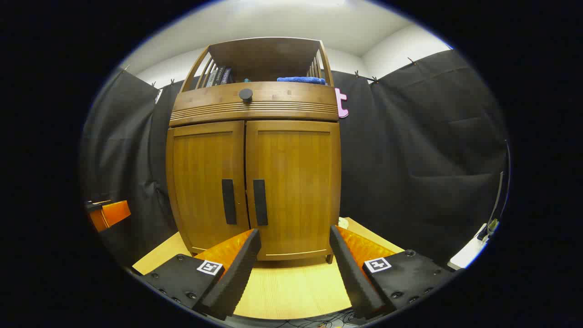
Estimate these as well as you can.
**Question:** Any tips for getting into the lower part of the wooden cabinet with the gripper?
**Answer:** Grip one of the long vertical handles and pull gently along the door's swing arc, keeping the fingers clear of the other handle.

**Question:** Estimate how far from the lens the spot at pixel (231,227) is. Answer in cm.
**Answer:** 41 cm.

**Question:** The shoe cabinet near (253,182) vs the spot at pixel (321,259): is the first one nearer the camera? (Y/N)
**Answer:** Y.

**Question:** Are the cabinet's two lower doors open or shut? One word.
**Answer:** Shut

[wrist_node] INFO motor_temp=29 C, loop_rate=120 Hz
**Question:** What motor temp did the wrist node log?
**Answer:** 29 C

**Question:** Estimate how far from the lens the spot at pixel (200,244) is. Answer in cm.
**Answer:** 39 cm.

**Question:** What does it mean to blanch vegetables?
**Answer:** Boil briefly, then cool in ice water

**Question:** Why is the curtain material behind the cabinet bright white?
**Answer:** It isn't white, the material hanging behind the cabinet is black.

